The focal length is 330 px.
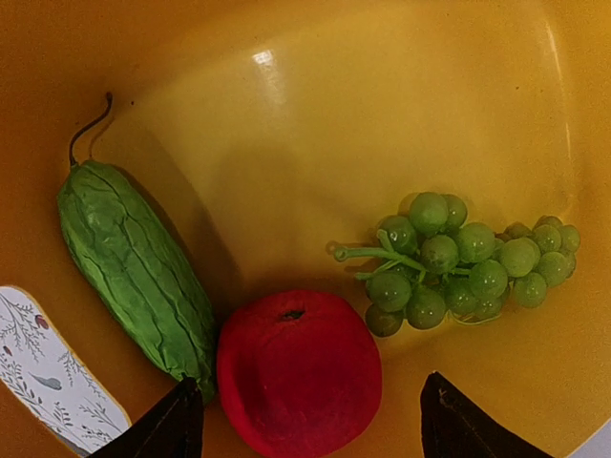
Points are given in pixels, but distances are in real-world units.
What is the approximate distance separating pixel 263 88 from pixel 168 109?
4.2 centimetres

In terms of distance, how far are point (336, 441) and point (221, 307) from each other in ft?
0.28

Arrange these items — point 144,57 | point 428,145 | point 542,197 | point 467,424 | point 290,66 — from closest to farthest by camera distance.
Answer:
1. point 467,424
2. point 144,57
3. point 290,66
4. point 428,145
5. point 542,197

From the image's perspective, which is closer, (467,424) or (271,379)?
(467,424)

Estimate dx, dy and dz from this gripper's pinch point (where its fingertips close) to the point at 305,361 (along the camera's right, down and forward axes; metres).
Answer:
(-0.002, -0.004, 0.018)

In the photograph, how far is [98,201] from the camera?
0.10 metres

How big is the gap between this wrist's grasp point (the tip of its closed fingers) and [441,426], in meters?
0.04

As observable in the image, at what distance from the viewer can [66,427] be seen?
0.18m

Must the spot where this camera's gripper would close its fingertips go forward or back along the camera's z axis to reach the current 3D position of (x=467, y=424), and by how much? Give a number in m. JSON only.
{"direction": "back", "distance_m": 0.032}

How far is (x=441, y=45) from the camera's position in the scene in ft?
0.44

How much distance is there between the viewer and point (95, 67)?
0.297ft

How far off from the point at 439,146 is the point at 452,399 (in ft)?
0.39

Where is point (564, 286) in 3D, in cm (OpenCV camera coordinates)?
(15.7, 3.6, 15.3)

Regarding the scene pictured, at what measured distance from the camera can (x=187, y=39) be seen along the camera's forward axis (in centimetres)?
10.9

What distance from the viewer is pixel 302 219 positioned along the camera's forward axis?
0.15 meters

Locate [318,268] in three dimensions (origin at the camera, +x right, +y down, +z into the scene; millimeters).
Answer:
(6, 21, 162)

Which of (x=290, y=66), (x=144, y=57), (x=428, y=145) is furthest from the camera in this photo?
(x=428, y=145)

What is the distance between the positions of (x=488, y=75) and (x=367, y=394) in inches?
6.51

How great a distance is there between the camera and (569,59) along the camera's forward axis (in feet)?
0.43

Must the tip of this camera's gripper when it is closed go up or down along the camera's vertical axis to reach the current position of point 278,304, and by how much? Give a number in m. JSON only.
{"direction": "up", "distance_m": 0.021}

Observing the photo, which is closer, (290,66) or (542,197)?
(290,66)

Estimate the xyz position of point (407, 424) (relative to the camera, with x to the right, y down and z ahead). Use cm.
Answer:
(4.9, 9.6, 13.3)

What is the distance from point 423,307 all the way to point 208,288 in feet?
0.34

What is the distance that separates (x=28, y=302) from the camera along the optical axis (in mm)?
142

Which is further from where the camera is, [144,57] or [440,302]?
[440,302]

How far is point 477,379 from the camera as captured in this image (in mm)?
138

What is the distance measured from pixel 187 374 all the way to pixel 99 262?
0.200 ft
